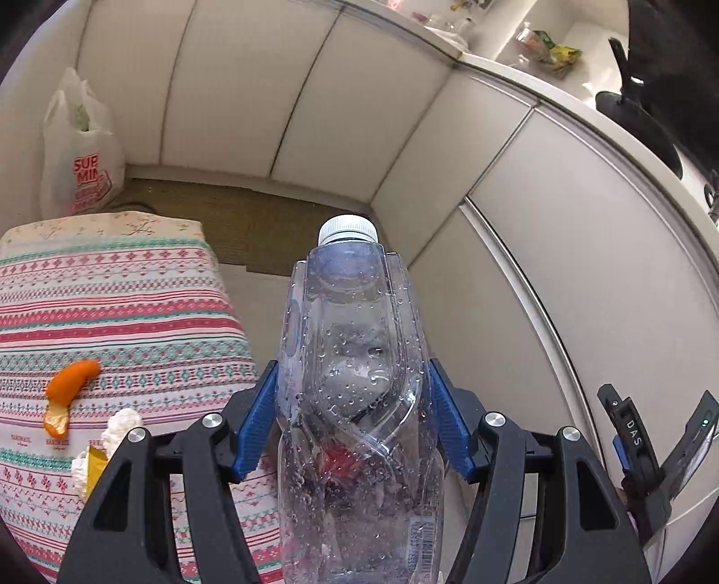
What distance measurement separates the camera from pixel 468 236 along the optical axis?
2.038 ft

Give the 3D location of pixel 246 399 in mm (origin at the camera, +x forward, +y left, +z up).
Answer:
(86, 37, -35)

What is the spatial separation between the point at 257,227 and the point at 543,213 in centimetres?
80.5

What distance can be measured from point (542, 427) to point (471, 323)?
0.291m

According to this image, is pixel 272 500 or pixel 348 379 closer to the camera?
pixel 348 379

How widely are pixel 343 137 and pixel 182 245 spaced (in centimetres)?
67.6

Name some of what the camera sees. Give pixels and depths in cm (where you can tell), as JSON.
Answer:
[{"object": "white tissue", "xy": [119, 425]}, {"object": "white plastic bag", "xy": [81, 148]}, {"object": "clear plastic bottle", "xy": [354, 382]}, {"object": "striped tablecloth", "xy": [134, 314], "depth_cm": 27.1}, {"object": "yellow wrapper", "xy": [94, 467]}]

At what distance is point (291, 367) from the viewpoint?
0.320 ft

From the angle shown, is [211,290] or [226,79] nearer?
[211,290]

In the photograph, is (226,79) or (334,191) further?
(334,191)

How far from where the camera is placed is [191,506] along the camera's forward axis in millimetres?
40

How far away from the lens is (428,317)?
0.729 meters

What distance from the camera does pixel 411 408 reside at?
8.9 cm

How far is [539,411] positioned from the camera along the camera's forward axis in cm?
40.5

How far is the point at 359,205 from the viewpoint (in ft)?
3.592

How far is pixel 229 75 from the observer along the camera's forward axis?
0.541 meters

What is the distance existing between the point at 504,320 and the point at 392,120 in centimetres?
72.2

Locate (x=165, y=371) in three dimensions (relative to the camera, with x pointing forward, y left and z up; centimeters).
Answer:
(25.7, 21.7, -8.5)
